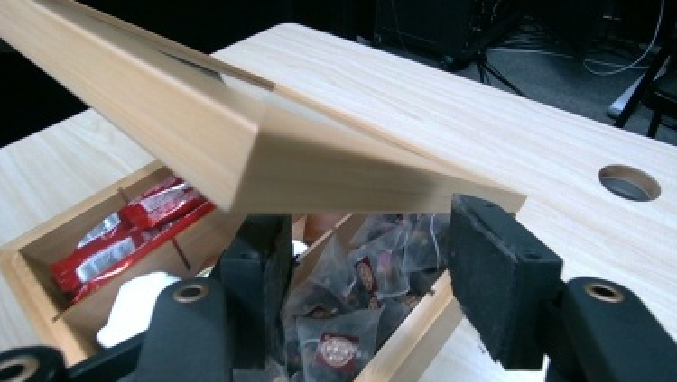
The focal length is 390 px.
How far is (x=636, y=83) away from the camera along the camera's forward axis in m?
1.564

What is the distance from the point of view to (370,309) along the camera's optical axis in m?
0.218

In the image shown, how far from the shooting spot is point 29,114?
753 mm

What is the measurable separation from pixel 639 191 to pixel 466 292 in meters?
0.383

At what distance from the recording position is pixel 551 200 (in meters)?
0.347

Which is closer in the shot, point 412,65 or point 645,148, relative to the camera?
point 645,148

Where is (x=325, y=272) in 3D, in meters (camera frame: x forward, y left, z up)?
(0.229, 0.008, -0.048)

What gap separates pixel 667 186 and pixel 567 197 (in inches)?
3.67

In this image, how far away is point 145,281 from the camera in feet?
0.696

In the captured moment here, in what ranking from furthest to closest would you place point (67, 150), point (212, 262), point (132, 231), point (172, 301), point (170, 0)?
point (170, 0) → point (67, 150) → point (212, 262) → point (132, 231) → point (172, 301)

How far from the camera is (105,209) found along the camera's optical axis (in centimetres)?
26.9

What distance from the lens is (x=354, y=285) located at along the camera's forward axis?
0.745 feet

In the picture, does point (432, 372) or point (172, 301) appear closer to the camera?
point (172, 301)

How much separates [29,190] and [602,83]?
191.3 cm

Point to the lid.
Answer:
(179, 118)

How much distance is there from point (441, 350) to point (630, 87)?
5.815ft

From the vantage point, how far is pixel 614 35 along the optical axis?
1847 mm

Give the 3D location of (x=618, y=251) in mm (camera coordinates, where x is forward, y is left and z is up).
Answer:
(305, -219, -47)
